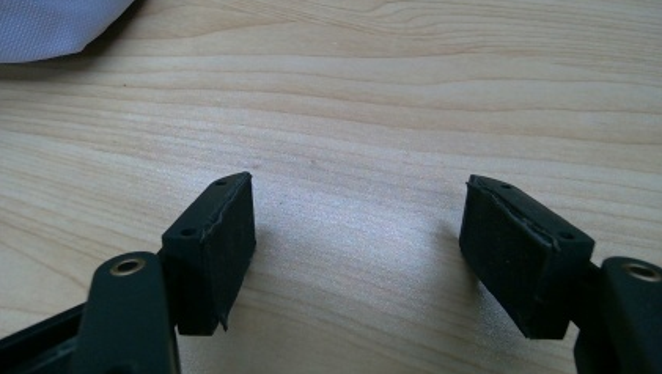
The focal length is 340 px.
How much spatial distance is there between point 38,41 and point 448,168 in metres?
0.157

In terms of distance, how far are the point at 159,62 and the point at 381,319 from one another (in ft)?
0.438

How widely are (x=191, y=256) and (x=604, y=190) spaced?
5.14 inches

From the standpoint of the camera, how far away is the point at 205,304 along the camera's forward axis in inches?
2.56

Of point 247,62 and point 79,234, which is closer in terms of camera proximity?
point 79,234

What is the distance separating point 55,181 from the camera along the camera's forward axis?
0.115 metres

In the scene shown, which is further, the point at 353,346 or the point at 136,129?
the point at 136,129

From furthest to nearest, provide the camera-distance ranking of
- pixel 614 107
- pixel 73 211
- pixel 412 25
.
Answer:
pixel 412 25 > pixel 614 107 > pixel 73 211

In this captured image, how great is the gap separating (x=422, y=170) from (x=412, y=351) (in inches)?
2.27

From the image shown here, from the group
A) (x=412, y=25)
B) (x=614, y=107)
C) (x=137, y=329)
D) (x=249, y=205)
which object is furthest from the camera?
(x=412, y=25)

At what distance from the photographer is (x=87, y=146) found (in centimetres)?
12.2

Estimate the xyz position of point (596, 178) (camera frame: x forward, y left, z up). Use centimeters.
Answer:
(11.8, -9.2, 0.3)

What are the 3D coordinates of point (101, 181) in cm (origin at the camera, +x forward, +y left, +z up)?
(11.6, 7.8, 0.2)

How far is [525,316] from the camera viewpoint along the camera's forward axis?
0.068 m

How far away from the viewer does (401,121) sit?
12.9 cm

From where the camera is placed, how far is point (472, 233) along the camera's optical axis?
8.7cm

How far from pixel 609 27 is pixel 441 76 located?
89 mm

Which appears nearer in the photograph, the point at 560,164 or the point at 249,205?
the point at 249,205

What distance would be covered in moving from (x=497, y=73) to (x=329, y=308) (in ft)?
0.383

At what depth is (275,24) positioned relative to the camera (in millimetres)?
156

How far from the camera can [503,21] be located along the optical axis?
0.158m

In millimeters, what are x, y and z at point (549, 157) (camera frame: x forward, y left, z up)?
(122, -78, 10)

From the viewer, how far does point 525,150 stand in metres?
0.123
